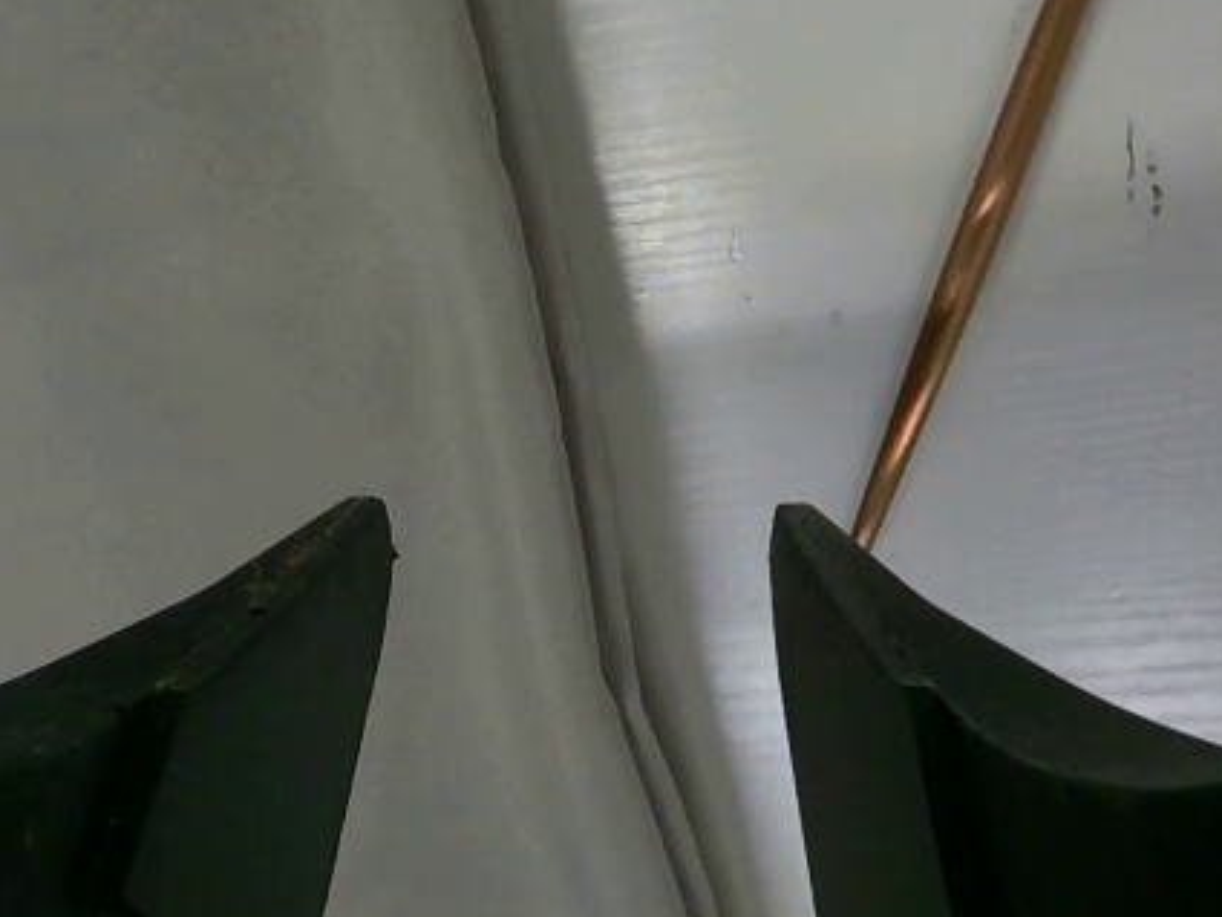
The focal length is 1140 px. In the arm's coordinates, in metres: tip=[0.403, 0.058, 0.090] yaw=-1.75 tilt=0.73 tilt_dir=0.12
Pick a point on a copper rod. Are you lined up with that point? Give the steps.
Copper rod: at (1013, 160)
Going straight down, the gripper lands at: (686, 414)
Gap right in the picture ≈ 0.057 m
Gap up in the picture ≈ 0.048 m
Picture right, in the arm's axes = (cos(yaw), sin(yaw)) = (cos(-1.75), sin(-1.75)) = (-0.178, -0.984)
Picture up, in the arm's axes = (-sin(yaw), cos(yaw)) = (0.984, -0.178)
Move = gap right * picture right + gap up * picture up = 0.057 * (-0.178, -0.984) + 0.048 * (0.984, -0.178) = (0.037, -0.065) m
New position = tip + move = (0.403, 0.058) + (0.037, -0.065) = (0.440, -0.007) m
Distance to move = sqrt(0.037^2 + (-0.065)^2) = 0.075 m
Lined up (within 0.02 m)? 0.075 >= 0.02, so no
